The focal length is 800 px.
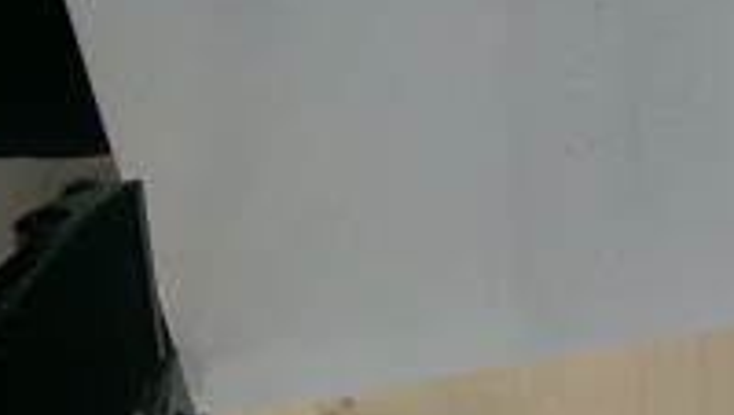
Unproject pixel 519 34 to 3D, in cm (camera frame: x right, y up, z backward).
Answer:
(7.2, 8.1, -36.7)

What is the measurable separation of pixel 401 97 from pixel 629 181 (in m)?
0.124

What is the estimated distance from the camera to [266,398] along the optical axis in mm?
450

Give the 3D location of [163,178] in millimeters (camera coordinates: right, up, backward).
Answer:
(-98, 15, -396)

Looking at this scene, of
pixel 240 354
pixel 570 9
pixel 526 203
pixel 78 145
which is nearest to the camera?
pixel 570 9

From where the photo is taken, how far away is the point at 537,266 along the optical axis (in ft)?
1.363

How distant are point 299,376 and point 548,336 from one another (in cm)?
13.7

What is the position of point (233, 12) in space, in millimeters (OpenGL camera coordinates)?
(-60, 89, -364)

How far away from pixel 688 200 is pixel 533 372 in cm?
13.5

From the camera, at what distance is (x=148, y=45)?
0.370 meters

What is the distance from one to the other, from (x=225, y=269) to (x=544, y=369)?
0.625ft

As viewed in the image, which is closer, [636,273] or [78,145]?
[636,273]

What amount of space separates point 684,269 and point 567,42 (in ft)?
0.471

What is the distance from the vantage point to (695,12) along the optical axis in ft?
1.186

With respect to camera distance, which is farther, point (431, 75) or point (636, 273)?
point (636, 273)

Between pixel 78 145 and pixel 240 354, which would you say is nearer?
pixel 240 354

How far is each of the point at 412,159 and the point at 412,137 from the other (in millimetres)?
11

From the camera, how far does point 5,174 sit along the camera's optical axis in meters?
1.109

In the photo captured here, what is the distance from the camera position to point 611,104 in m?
0.380

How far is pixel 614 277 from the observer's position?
16.48 inches

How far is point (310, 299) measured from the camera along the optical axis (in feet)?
1.389

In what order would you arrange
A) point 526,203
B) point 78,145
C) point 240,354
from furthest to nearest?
1. point 78,145
2. point 240,354
3. point 526,203

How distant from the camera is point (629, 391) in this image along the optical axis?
468 millimetres
